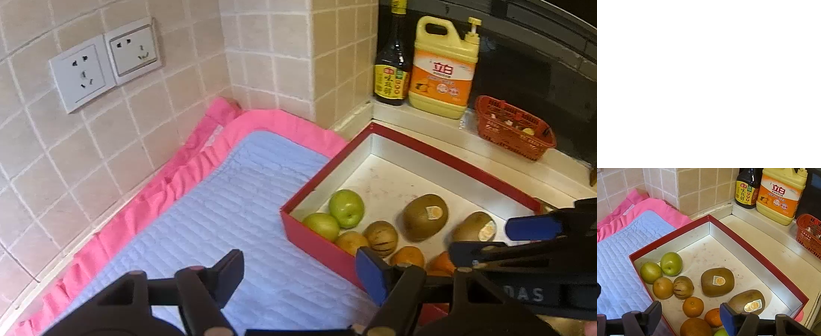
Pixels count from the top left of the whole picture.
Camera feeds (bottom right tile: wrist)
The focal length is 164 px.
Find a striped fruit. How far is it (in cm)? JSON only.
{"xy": [683, 287], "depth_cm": 31.2}
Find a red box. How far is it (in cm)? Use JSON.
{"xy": [712, 253], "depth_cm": 40.2}
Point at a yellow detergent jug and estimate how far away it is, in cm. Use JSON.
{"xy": [781, 192], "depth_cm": 41.9}
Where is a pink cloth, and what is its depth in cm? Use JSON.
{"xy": [637, 203], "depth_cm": 49.4}
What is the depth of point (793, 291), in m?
0.267
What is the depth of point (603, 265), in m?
0.397
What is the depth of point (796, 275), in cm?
41.1
